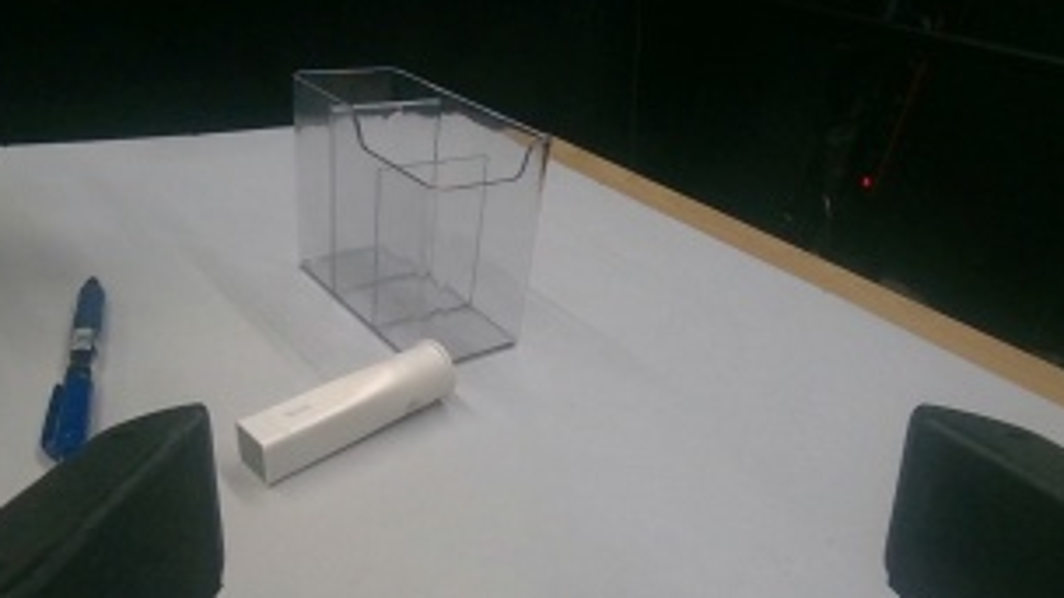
Query: To approach the short white stick located at (x=351, y=410) from the side away from the blue pen located at (x=78, y=368), do I come in from the left or right, in the camera view?
a: right
b: left
Result: a
Query: Panning which way, left or right, would bring the short white stick located at (x=351, y=410) through the centre of the view before it exits?
a: left
b: right
Result: a
